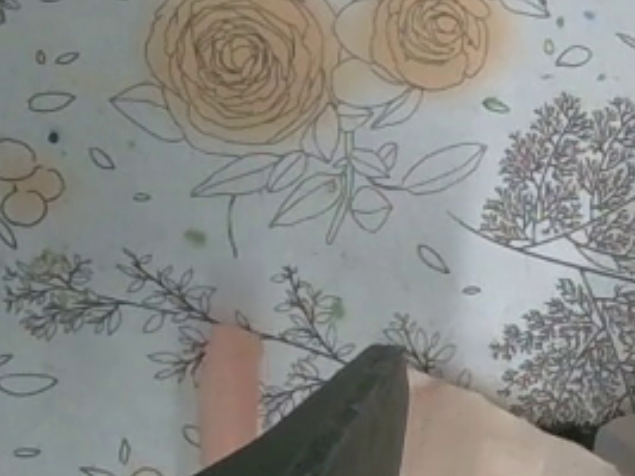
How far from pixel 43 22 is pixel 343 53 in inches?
2.37

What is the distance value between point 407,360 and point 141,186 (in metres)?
0.067

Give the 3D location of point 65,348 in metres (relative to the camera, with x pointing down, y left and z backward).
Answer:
(0.023, 0.050, -0.224)

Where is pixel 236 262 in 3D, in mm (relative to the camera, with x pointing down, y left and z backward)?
(5, 16, -226)

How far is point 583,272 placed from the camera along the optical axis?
9.09 inches

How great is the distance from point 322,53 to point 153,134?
0.039 metres

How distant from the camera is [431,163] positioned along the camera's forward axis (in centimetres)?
22.8

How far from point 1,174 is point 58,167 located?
0.035 feet

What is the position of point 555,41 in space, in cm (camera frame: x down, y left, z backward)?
(-4.5, -5.4, -23.0)

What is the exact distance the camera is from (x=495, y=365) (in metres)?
0.230

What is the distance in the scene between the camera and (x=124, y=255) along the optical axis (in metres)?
0.225

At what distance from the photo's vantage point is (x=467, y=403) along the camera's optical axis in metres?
0.221

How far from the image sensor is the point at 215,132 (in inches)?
8.87

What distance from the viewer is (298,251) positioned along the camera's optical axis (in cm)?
22.7

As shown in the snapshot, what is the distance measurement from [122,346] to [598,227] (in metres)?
0.107

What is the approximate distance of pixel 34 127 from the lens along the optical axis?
223 mm

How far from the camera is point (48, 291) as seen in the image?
0.224 meters

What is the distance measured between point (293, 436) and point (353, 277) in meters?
0.121
